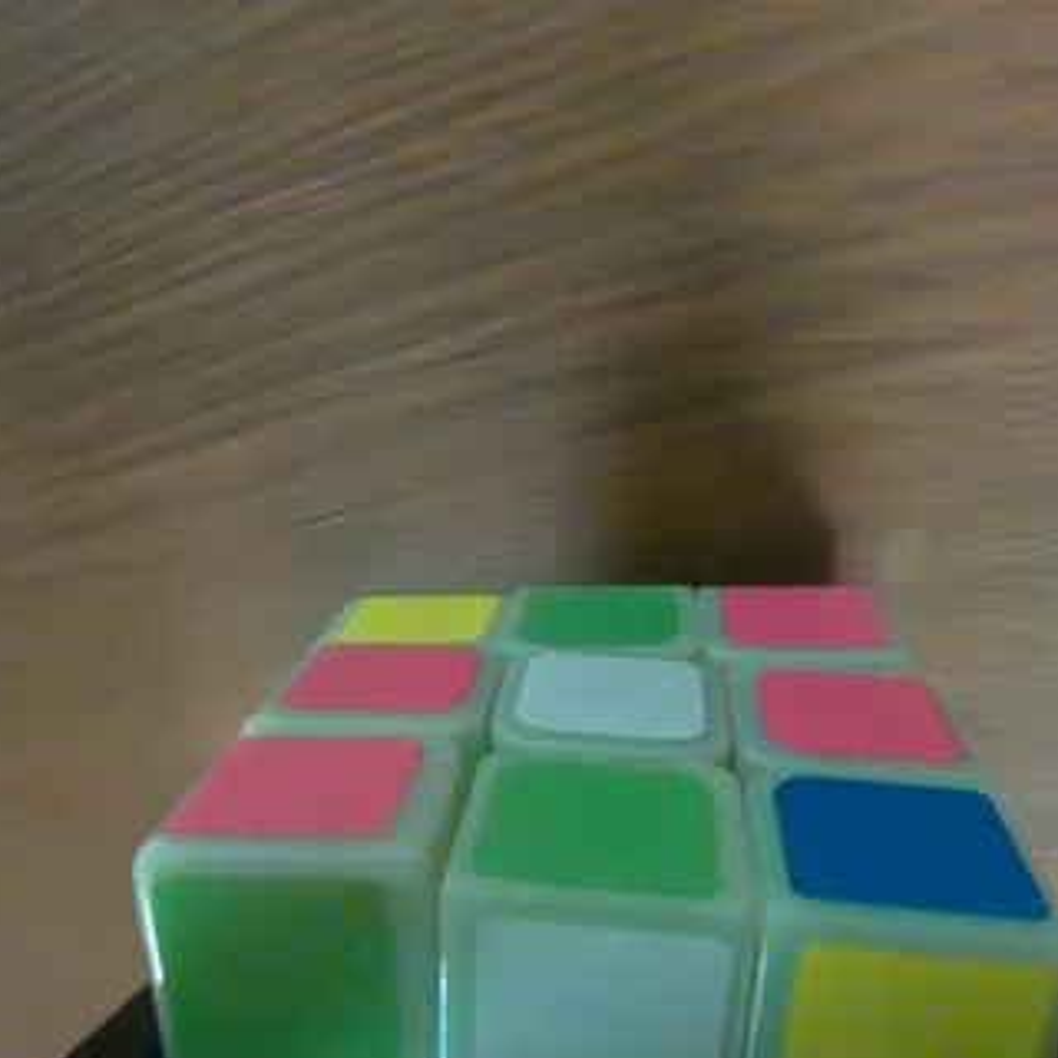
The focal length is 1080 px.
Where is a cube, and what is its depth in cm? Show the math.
Pixel: (596, 907)
Edges: (442, 942), (752, 960)
Apparent size = sqrt((752 - 442)**2 + (960 - 942)**2) = 311 px
Real size ~ 1.8 cm
Distance from the camera = focal length * real size / apparent size = 1080 * 1.8 / 311 = 6.3 cm
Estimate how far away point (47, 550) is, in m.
0.17
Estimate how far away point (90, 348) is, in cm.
15.8
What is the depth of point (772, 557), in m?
0.12
